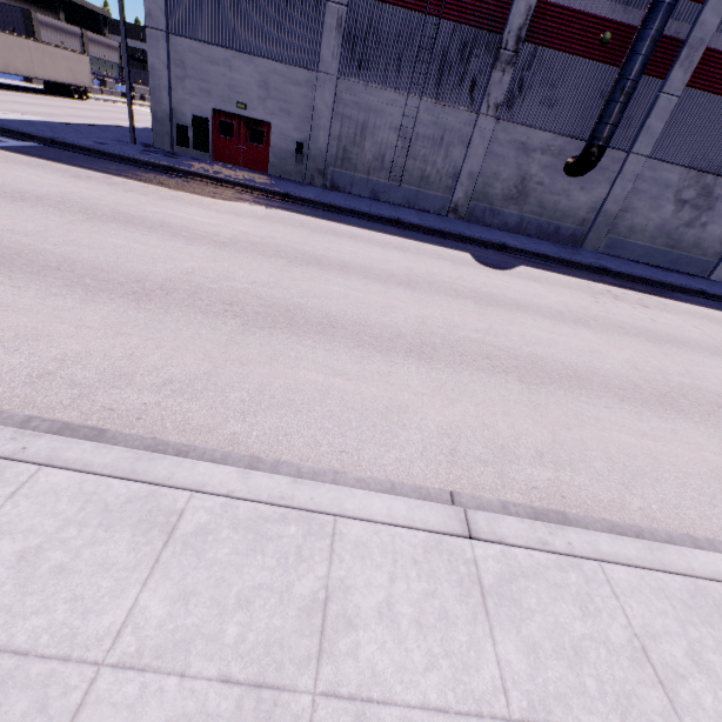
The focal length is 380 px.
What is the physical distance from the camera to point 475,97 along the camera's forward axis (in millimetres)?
18334

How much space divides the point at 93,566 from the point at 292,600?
1.39 metres

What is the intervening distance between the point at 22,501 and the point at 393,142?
21.1 meters

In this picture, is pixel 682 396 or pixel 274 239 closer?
pixel 682 396

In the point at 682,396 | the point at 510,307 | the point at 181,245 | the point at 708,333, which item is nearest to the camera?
the point at 682,396

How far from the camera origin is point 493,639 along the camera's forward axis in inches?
108

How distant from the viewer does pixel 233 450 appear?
397 cm

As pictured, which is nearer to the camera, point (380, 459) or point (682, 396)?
point (380, 459)

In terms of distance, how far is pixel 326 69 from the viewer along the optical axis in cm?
1788

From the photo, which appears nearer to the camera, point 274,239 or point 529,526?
point 529,526

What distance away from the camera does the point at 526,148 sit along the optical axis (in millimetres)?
19328

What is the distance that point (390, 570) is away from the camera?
3.02 m

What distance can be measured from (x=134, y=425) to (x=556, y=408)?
6.12 m

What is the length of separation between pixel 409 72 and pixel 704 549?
21.0m

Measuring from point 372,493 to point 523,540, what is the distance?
4.85 ft

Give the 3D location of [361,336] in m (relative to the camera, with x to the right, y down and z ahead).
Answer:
(0.01, -0.44, 6.98)

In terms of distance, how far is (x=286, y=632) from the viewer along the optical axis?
251 cm

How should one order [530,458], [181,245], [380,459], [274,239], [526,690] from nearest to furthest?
[526,690] → [380,459] → [530,458] → [181,245] → [274,239]

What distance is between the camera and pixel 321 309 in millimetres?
7630

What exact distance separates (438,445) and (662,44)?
23360 mm

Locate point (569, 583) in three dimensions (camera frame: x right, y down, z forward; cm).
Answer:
(181, 193, 325)

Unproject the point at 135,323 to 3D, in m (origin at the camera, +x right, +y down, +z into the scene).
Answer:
(-3.45, -0.56, 5.77)

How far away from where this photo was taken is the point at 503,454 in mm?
4963
